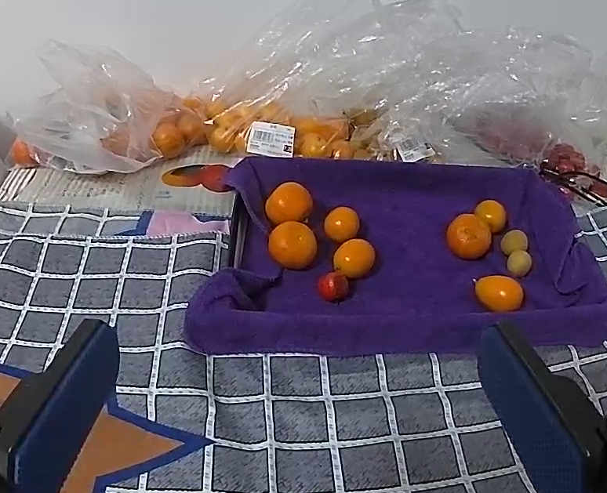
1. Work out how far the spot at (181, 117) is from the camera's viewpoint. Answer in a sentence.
Its depth is about 55.5 centimeters.
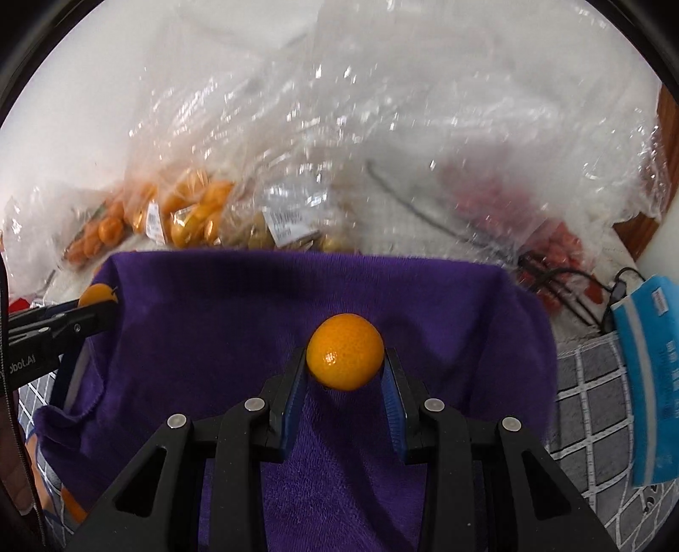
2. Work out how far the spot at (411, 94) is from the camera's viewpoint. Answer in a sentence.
Its depth is about 9.8 centimeters.
